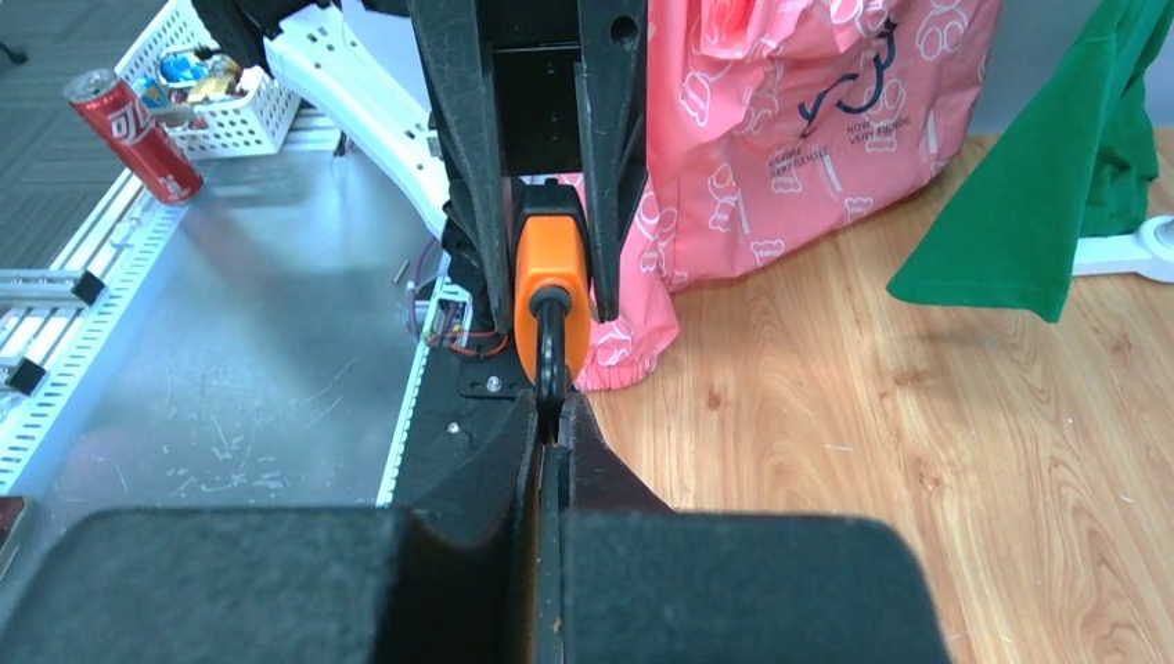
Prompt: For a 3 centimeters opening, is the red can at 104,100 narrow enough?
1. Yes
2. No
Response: 2.

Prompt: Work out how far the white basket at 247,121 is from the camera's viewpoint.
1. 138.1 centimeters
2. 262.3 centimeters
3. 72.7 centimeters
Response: 3.

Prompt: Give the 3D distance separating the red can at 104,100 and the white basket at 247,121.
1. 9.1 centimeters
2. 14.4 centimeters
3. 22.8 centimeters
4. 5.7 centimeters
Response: 2.

